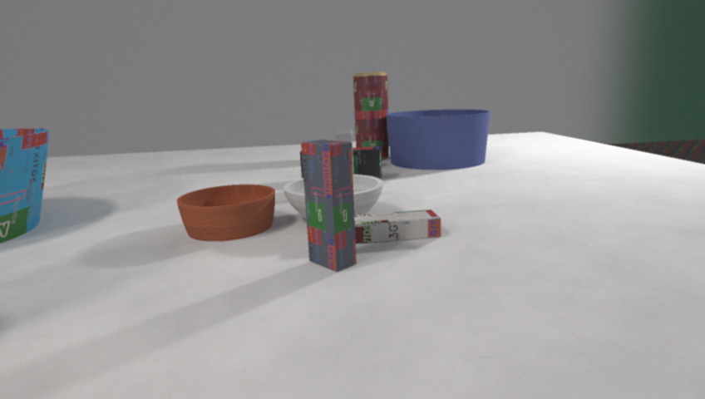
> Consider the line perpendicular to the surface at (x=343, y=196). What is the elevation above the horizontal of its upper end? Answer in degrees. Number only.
0
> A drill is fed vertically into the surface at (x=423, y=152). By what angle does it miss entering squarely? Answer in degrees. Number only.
86
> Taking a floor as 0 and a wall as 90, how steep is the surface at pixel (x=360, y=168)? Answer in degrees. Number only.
90
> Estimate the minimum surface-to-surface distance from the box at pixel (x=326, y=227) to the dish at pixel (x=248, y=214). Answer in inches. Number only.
2.9
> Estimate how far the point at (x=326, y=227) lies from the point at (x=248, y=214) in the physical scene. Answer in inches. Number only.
3.8
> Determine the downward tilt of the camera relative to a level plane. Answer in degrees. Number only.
14
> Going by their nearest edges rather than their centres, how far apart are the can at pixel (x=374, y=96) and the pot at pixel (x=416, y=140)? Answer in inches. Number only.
0.2
